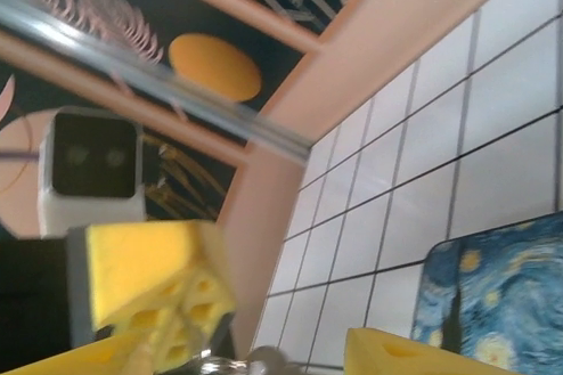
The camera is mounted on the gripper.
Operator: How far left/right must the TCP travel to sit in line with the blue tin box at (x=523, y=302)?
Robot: 126 mm right
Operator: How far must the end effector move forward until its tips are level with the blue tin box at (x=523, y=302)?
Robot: 89 mm
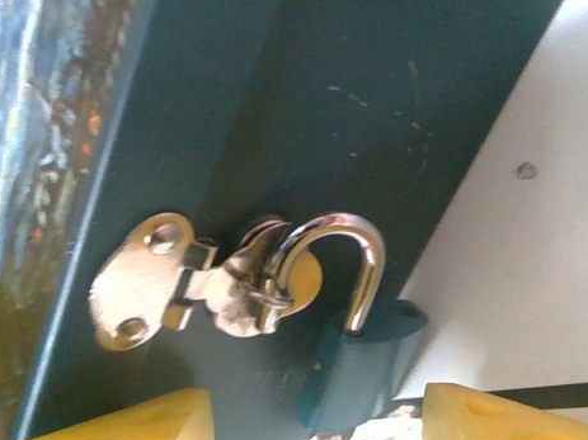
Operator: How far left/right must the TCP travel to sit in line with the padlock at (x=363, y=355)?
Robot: 9 mm right
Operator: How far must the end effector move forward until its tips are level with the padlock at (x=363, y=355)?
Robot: 10 mm
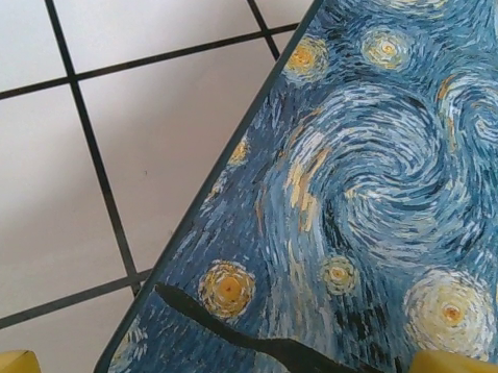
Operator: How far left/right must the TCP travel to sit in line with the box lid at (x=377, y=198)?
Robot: 38 mm right
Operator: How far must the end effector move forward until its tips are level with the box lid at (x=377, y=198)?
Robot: 26 mm
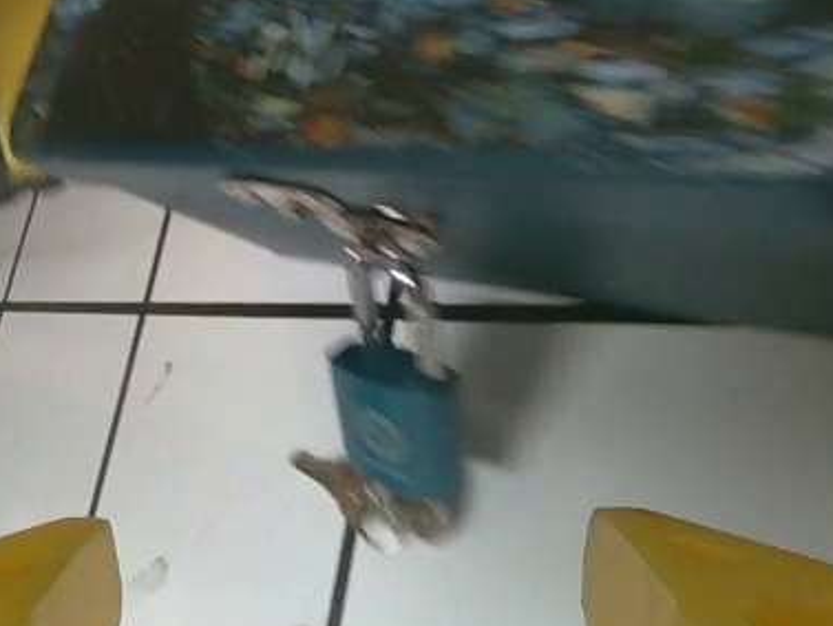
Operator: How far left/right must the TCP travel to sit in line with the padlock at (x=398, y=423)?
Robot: 9 mm right
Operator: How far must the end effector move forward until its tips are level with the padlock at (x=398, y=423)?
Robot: 48 mm
